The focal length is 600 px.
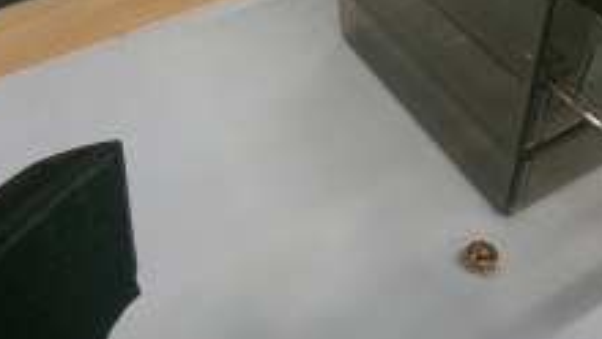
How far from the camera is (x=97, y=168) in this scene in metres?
0.083

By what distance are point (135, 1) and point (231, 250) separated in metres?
0.216

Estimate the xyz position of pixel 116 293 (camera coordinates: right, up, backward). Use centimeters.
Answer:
(-2.6, -1.7, -8.8)

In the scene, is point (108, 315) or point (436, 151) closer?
point (108, 315)

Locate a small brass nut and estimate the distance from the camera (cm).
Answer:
(480, 258), 21.3 cm

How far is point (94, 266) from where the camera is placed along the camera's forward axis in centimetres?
8.2

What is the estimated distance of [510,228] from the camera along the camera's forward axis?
0.225 metres

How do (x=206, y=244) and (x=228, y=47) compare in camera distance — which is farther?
(x=228, y=47)

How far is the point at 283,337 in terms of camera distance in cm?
21.1

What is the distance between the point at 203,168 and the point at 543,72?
0.150m

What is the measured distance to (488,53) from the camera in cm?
18.7

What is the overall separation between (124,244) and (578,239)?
18.4 centimetres

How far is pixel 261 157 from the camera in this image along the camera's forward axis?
0.264 meters

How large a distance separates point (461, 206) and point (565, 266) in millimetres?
45

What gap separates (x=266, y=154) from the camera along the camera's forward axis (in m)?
0.264

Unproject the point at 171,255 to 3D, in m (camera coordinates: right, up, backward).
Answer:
(-0.049, -0.033, -0.238)

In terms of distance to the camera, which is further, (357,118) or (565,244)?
(357,118)

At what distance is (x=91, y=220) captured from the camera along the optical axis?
3.21 inches
